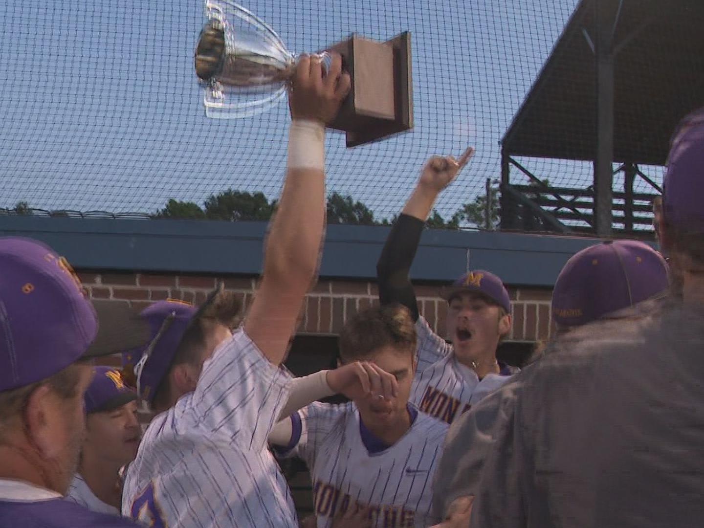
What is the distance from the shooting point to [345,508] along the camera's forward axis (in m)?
2.63

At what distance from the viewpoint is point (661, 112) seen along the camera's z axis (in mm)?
8590

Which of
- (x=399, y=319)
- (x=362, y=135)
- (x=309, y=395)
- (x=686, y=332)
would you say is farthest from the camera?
(x=399, y=319)

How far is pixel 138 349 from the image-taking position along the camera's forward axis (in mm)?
2790

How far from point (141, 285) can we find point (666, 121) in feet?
20.1

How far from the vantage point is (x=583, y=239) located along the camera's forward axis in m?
4.63

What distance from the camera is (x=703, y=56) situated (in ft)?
27.7

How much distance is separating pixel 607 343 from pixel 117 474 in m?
2.09

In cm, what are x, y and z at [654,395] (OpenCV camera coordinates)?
(37, 16, 98)

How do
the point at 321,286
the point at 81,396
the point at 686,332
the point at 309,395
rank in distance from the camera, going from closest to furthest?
the point at 686,332, the point at 81,396, the point at 309,395, the point at 321,286

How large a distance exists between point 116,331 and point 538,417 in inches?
30.5

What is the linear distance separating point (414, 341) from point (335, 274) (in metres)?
1.54

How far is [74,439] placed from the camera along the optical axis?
1197 millimetres

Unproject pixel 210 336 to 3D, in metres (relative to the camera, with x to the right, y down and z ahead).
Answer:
(-0.35, 0.18, 2.02)

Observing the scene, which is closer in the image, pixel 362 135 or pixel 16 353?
pixel 16 353

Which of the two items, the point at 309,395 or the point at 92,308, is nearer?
the point at 92,308

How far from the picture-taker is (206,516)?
154 cm

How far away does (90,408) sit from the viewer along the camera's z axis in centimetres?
266

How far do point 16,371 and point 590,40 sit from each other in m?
6.06

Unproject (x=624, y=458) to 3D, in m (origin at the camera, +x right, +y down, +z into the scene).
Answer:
(0.33, 0.24, 0.98)

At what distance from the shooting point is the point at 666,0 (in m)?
6.76

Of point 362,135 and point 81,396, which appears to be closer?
point 81,396

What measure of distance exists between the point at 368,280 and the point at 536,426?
11.1 feet
